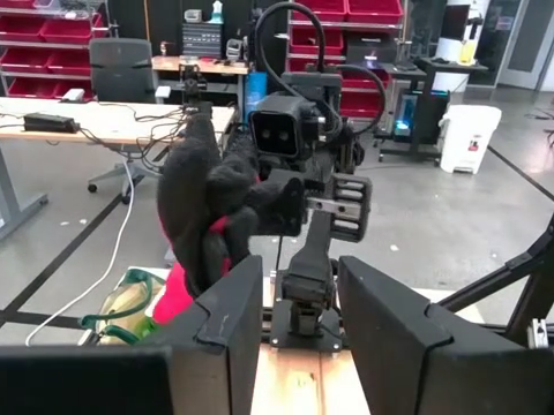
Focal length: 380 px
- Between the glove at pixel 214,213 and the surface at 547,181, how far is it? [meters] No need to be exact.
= 4.2
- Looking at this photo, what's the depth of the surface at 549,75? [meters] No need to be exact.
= 5.3
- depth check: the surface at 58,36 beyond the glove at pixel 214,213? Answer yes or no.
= Yes.
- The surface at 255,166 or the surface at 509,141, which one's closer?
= surface at 255,166
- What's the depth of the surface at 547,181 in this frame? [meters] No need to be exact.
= 3.6
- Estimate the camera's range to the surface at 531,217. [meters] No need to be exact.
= 3.0
